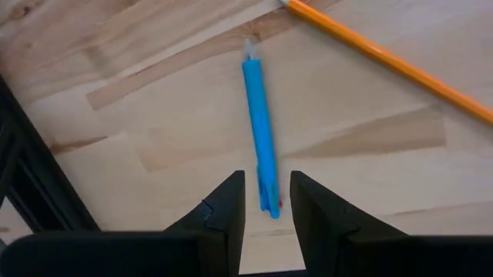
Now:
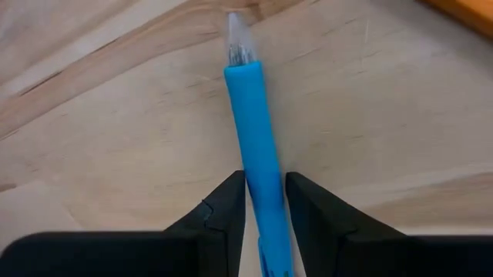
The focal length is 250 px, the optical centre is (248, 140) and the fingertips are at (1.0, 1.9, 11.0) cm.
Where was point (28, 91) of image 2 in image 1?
[134, 75]
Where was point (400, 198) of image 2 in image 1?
[337, 136]
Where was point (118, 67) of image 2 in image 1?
[187, 62]
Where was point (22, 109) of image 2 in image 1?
[128, 85]
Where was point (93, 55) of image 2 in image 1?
[175, 56]
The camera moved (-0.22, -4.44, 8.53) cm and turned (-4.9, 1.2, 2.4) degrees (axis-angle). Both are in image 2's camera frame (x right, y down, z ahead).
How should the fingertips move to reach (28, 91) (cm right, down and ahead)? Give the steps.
In image 1: (134, 75)
Lens distortion: small
Without the rotation = (134, 75) rotated by (4.9, -1.2, -2.4) degrees = (121, 56)
Shift in x = 121 - 28 = 93 px
Pixels from centre = 121 - 248 = -127 px
Depth = (focal length * move right - pixels from centre * move ahead) / shift = (250 * (-0.22) - (-127) * 8.53) / 93 = (-55 - (-1083.31)) / 93 = 1028.31 / 93 = 11.1 cm
Right of the camera = (x - centre x) * depth / focal length = (28 - 248) * 11.1 / 250 = -9.8 cm
Down from the camera = (y - centre y) * depth / focal length = (91 - 140) * 11.1 / 250 = -2.2 cm
From the fingertips = (right, down, depth) - fingertips = (-9.8, -2.2, 11.1) - (1.0, 1.9, 11.0) = (-10.8, -4.1, 0.1) cm
Would closing now pinch that exact spot? no
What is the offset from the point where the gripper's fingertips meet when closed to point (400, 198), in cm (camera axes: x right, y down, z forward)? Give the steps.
In image 1: (337, 136)
Lens distortion: small
Without the rotation = (337, 136) rotated by (4.9, -1.2, -2.4) degrees = (331, 111)
Shift in y = 111 - 198 = -87 px
Pixels from centre = 111 - 140 = -29 px
Depth = (focal length * move down - pixels from centre * move ahead) / shift = (250 * (-4.44) - (-29) * 8.53) / (-87) = (-1110 - (-247.37)) / (-87) = -862.63 / (-87) = 9.9 cm
Right of the camera = (x - centre x) * depth / focal length = (400 - 248) * 9.9 / 250 = 6.0 cm
Down from the camera = (y - centre y) * depth / focal length = (198 - 140) * 9.9 / 250 = 2.3 cm
From the fingertips = (right, down, depth) - fingertips = (6.0, 2.3, 9.9) - (1.0, 1.9, 11.0) = (5.0, 0.4, -1.1) cm
Would closing now pinch that exact spot? no
